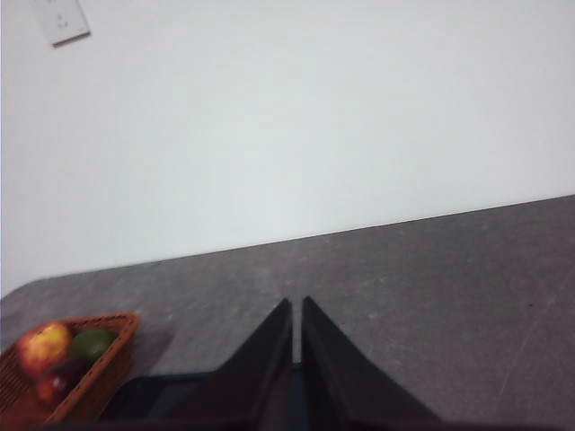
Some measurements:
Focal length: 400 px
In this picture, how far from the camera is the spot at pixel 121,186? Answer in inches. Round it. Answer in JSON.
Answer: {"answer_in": 33}
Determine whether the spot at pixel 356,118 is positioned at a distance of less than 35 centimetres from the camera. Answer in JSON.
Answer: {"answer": false}
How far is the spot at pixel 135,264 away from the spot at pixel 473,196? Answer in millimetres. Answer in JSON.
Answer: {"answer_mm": 713}
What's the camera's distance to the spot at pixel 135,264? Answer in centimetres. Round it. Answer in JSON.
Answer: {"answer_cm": 91}
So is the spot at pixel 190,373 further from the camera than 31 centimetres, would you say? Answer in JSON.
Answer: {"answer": true}
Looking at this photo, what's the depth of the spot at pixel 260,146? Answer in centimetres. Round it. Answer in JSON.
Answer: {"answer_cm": 76}
